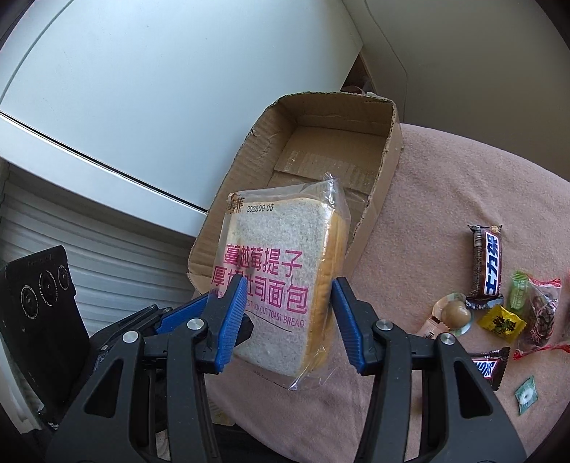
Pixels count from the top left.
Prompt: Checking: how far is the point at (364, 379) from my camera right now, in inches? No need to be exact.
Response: 7

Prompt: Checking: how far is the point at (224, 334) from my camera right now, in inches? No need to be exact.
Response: 3

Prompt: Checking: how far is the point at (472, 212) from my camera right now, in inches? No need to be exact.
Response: 6

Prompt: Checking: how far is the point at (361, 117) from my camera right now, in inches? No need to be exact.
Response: 9

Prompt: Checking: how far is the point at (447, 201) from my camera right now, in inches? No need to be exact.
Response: 7

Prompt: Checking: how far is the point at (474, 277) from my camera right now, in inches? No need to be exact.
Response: 5

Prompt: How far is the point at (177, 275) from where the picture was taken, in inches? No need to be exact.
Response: 18

